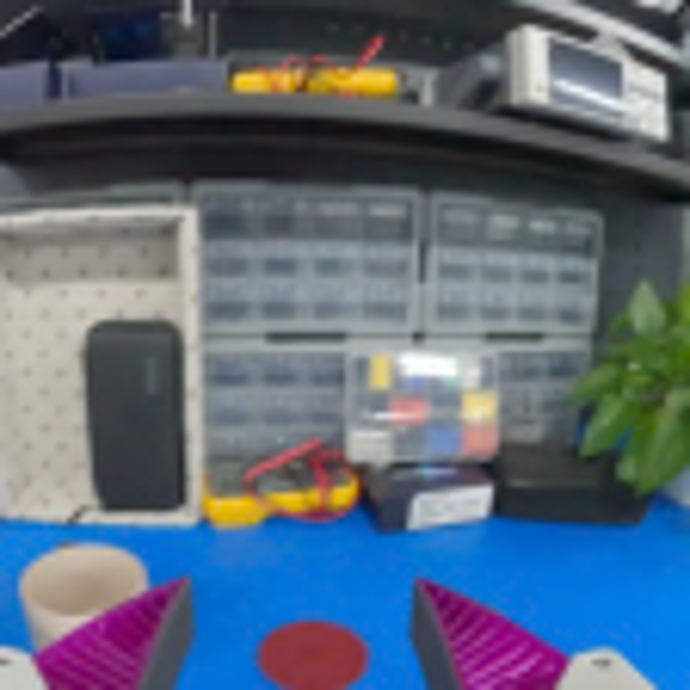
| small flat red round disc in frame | yes |
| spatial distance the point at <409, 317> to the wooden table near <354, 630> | wooden table not found |
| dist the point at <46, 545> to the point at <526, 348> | 65.2cm |
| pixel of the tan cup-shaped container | <83, 588> |
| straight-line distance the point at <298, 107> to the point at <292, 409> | 36.4cm |
